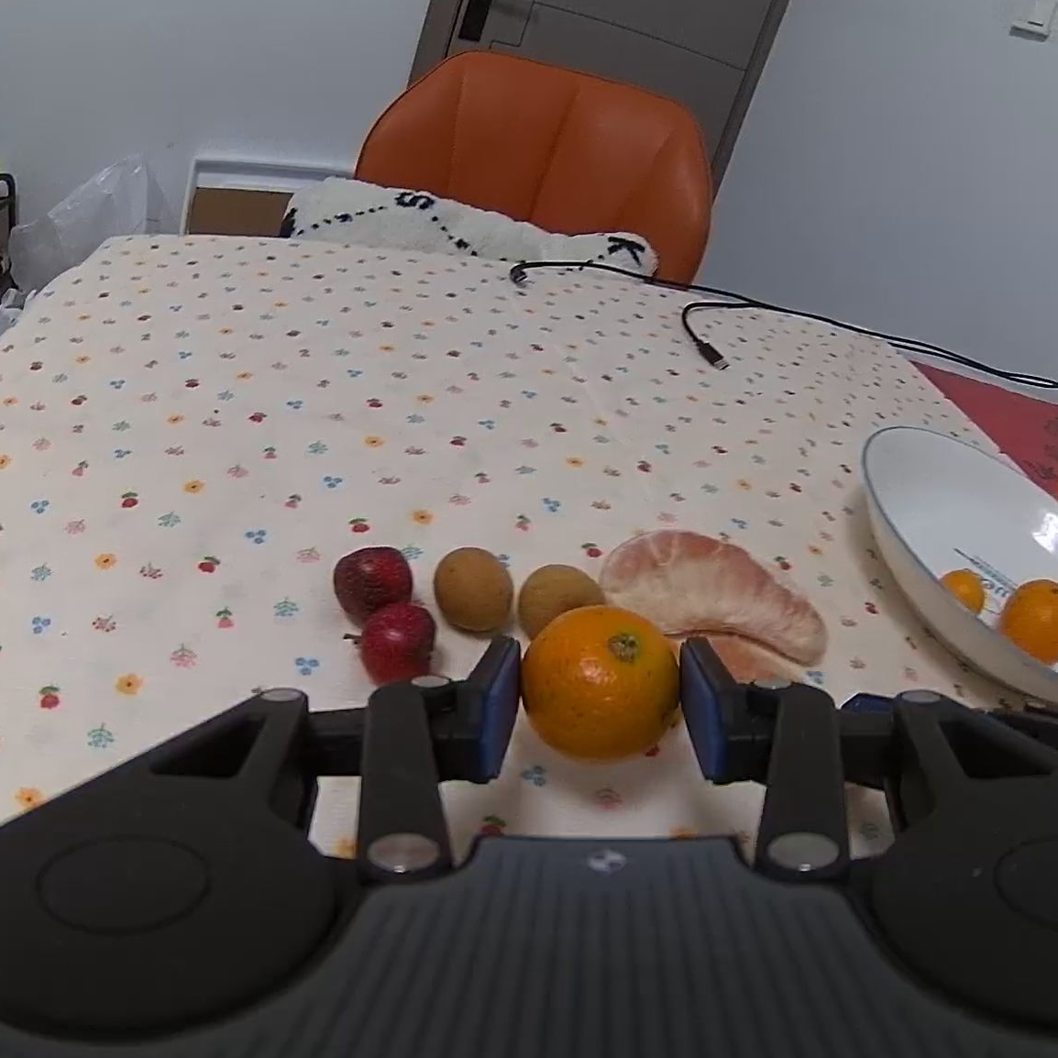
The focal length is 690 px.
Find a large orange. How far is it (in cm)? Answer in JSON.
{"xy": [600, 682], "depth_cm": 13.1}
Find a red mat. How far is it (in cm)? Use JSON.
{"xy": [1015, 412], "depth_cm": 65.5}
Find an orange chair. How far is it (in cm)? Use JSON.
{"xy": [538, 146], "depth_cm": 83.7}
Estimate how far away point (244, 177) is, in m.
1.29
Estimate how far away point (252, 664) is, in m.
0.17
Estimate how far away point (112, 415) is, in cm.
22.8
